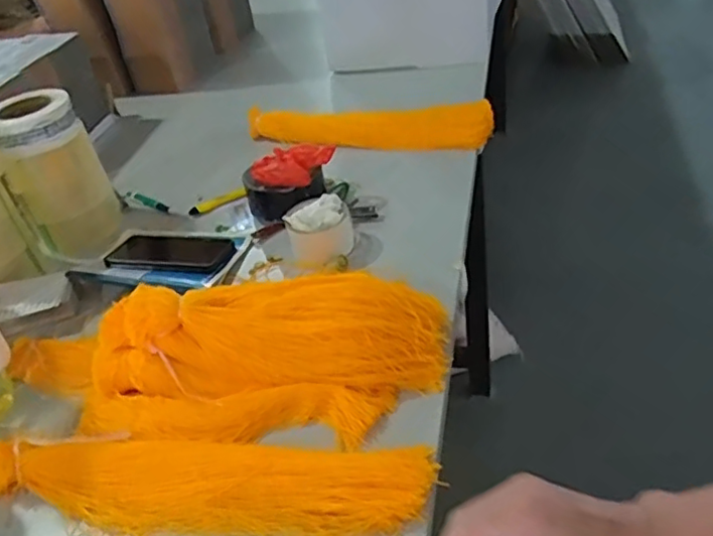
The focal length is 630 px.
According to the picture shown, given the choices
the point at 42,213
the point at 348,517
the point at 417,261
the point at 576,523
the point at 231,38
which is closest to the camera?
the point at 576,523

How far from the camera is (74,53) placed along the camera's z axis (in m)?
1.199

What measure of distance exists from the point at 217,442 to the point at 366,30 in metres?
1.096

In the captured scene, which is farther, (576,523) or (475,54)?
(475,54)

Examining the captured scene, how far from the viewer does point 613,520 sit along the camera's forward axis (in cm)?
36.2

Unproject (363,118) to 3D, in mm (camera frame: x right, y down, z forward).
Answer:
(11, -249, 1053)

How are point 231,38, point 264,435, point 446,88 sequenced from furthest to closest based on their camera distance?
point 231,38, point 446,88, point 264,435

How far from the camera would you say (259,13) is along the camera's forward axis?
6.917ft

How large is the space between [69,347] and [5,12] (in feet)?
4.330

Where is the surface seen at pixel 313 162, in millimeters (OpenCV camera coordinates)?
(-58, -142, 854)

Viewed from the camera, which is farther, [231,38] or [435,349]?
[231,38]

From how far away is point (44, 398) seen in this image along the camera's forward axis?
0.689 meters

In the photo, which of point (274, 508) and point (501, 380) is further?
point (501, 380)

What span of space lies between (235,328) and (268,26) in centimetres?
168.2

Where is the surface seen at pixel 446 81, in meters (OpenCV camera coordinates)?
(0.172, -0.357, 1.212)

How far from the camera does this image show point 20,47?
1105 millimetres

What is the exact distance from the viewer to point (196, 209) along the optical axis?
937 millimetres

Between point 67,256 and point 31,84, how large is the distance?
307mm

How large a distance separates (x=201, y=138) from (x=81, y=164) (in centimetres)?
44.1

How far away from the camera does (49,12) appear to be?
127.0cm

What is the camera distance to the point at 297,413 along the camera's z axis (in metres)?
0.615

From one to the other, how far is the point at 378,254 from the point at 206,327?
25.8cm

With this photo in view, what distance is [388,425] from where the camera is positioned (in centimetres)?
60.3
